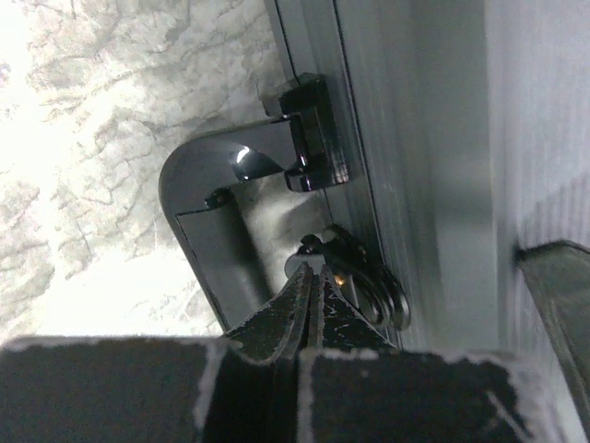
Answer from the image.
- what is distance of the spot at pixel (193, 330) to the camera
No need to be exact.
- The spot at pixel (193, 330) sits about 19 cm away.
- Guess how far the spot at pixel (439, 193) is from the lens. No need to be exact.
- The depth is 10 cm.
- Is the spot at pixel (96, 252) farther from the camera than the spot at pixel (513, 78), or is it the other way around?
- The spot at pixel (96, 252) is further.
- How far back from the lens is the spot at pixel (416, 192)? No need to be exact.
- I'd say 10 cm.
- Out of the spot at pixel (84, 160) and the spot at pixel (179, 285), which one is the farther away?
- My answer is the spot at pixel (179, 285).
